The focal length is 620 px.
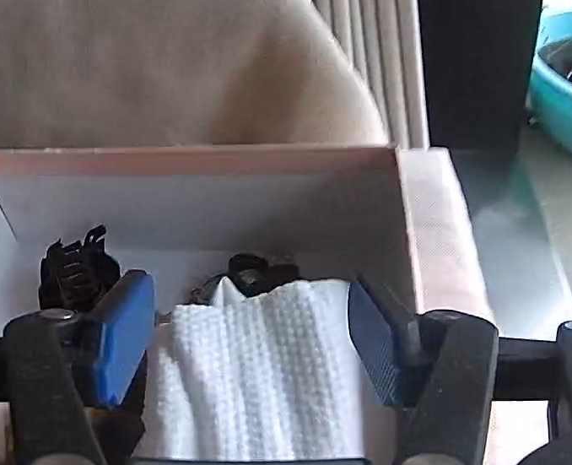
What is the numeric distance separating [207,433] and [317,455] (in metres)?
0.035

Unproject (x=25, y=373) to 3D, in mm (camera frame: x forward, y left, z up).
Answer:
(77, 34, -19)

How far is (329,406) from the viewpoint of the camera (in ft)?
0.616

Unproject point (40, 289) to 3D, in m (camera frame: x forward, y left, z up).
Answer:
(0.272, 0.111, -0.029)

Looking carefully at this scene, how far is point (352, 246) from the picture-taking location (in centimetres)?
28.3

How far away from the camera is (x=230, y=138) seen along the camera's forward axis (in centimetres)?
32.2

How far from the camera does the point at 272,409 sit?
19.1cm

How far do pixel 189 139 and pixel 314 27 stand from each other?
9.3 cm

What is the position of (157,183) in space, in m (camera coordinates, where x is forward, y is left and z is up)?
(0.270, 0.056, 0.021)

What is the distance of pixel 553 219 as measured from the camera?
1008mm

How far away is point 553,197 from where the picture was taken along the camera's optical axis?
1.040 m

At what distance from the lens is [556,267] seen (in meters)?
0.940

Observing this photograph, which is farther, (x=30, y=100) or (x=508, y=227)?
(x=508, y=227)

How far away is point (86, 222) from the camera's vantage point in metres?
0.289

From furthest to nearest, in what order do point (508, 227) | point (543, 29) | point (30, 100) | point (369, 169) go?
1. point (543, 29)
2. point (508, 227)
3. point (30, 100)
4. point (369, 169)

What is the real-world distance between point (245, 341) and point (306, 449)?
0.049m

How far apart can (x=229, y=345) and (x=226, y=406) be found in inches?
1.01

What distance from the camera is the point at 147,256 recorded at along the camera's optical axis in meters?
0.300

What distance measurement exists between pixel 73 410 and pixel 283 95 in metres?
0.244

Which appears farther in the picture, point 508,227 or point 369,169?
point 508,227

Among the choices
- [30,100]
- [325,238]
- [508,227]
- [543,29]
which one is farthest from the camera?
[543,29]

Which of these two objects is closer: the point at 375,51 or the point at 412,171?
the point at 412,171

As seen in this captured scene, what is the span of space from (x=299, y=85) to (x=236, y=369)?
0.144 meters
